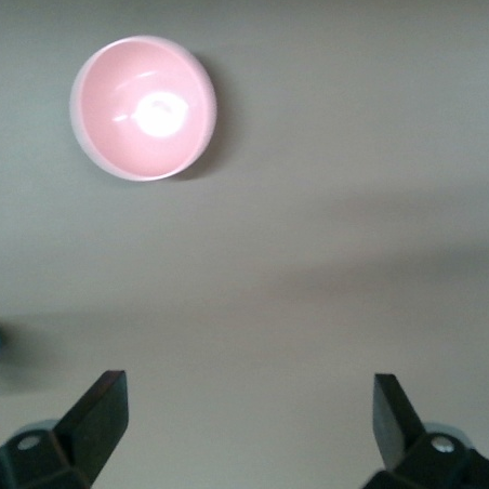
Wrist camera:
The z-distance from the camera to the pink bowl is 44.6 centimetres.
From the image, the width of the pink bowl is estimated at 14.3 centimetres.
